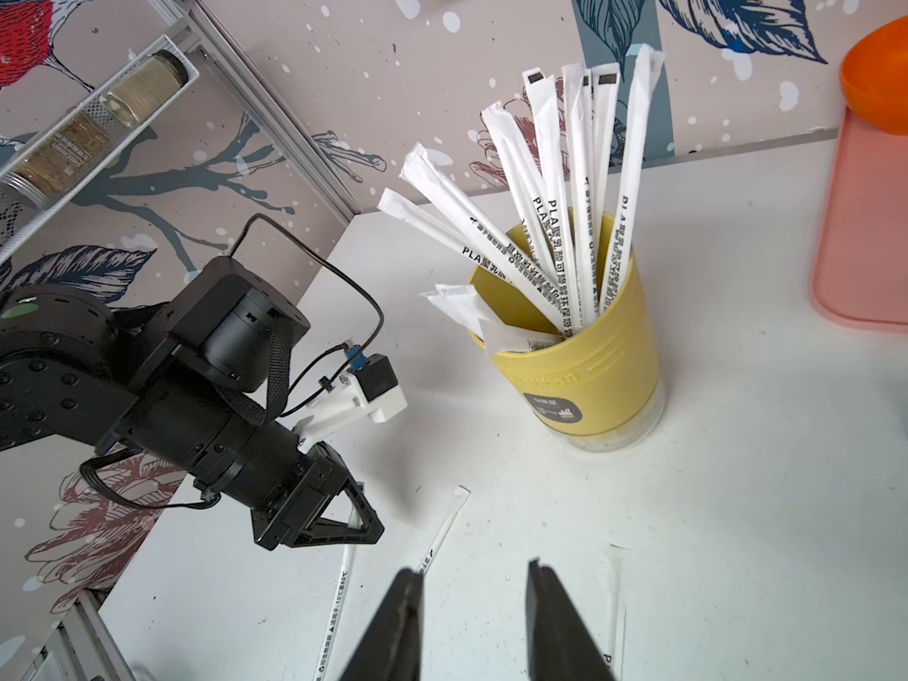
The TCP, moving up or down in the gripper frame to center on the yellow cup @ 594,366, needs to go 3 cm down.
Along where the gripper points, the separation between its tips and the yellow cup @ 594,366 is 16 cm.
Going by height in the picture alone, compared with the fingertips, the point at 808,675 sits lower.
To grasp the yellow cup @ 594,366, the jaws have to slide right.
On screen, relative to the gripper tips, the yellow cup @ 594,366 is higher.
